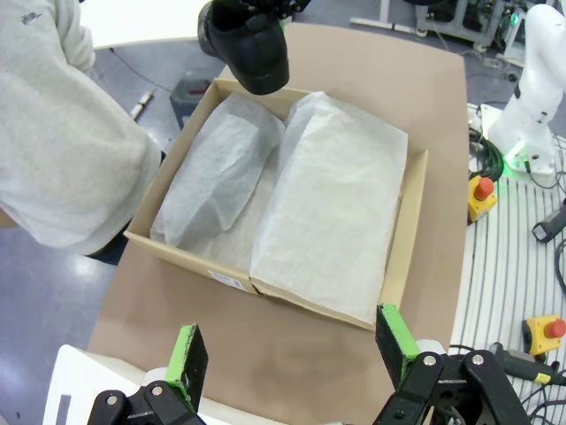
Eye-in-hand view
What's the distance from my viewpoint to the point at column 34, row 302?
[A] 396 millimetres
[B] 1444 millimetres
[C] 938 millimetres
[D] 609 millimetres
[B]
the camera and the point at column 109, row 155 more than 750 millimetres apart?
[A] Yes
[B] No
[B]
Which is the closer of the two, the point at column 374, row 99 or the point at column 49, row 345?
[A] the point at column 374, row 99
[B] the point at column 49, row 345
[A]
